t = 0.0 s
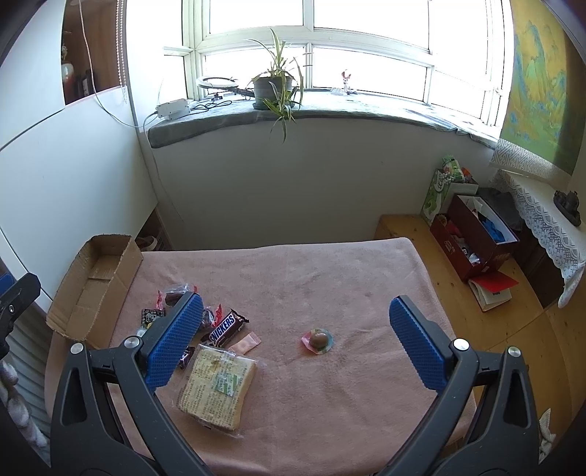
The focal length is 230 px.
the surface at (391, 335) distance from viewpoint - 295 millimeters.
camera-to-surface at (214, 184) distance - 783 millimeters.
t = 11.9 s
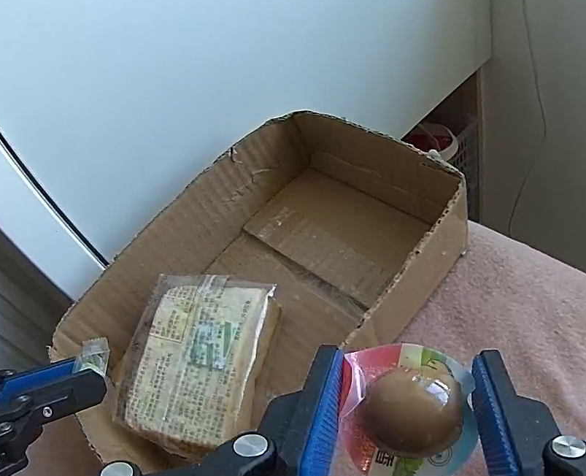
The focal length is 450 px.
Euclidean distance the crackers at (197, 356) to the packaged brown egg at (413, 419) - 175 millimeters.
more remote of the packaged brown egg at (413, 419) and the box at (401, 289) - The box.
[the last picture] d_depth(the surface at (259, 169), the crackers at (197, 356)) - 99 millimeters.
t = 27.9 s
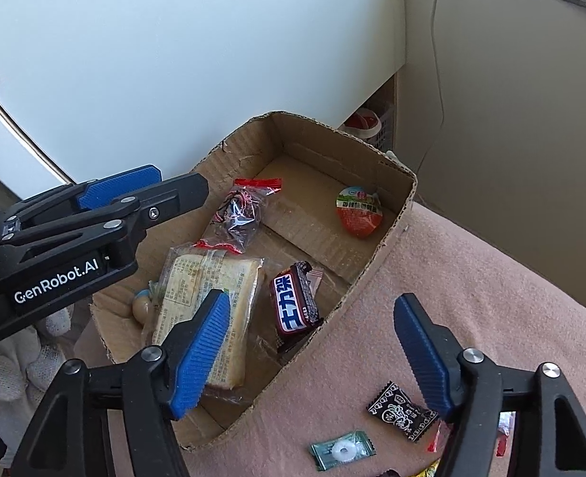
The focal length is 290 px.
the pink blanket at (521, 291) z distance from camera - 188 millimeters.
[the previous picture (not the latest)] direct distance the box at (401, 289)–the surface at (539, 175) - 615 millimeters.
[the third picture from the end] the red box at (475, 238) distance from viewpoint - 619 millimeters.
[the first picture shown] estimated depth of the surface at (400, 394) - 221 millimeters.
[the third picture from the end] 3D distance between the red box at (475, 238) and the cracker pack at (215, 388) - 869 millimeters.
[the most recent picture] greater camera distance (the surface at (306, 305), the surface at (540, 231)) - The surface at (540, 231).
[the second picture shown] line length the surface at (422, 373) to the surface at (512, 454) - 41 millimeters.
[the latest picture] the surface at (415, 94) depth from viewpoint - 579 millimeters.
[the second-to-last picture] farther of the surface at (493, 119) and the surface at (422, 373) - The surface at (493, 119).
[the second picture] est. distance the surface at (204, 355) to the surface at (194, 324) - 20 millimeters.
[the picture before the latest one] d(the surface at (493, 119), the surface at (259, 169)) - 532 millimeters.
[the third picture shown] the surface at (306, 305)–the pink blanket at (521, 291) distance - 183 millimeters.
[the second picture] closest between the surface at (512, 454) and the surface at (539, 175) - The surface at (512, 454).
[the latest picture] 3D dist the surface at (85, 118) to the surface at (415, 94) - 649 millimeters.
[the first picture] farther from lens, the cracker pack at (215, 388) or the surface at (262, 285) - The surface at (262, 285).
